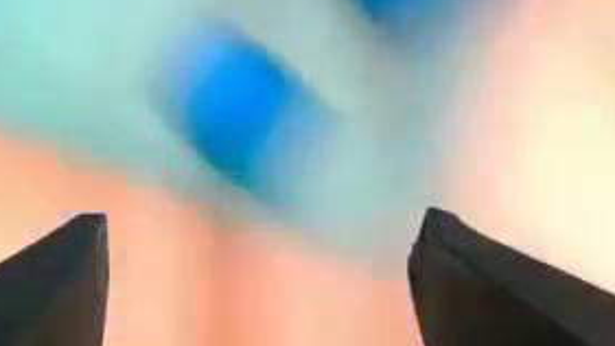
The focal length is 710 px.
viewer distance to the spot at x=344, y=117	9.1 inches
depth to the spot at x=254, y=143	9.3 inches
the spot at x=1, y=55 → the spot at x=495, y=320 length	9.8 inches
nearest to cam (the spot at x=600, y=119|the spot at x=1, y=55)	The spot at x=600, y=119
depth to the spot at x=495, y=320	3.4 inches
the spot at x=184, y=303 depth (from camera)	9.2 inches
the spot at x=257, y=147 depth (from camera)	9.3 inches
